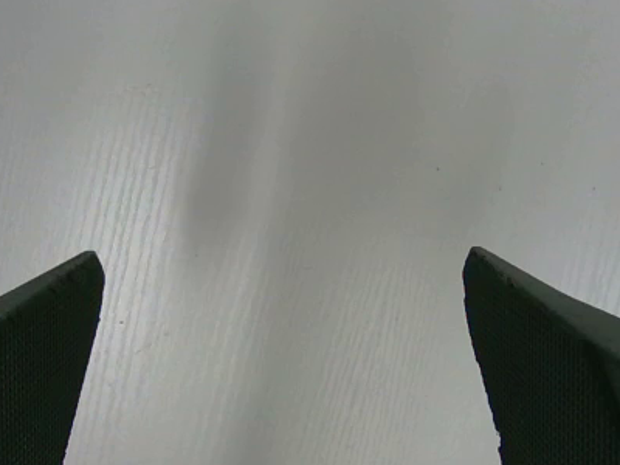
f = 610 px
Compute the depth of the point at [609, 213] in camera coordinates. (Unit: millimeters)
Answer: I'd estimate 323 millimeters.
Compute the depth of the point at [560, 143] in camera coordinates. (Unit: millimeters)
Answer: I'd estimate 315 millimeters.
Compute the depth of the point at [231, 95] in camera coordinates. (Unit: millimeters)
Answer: I'd estimate 290 millimeters.
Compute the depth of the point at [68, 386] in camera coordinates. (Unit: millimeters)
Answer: I'd estimate 126 millimeters.
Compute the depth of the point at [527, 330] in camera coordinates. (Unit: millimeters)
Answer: I'd estimate 111 millimeters.
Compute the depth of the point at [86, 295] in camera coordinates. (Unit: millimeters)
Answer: I'd estimate 135 millimeters.
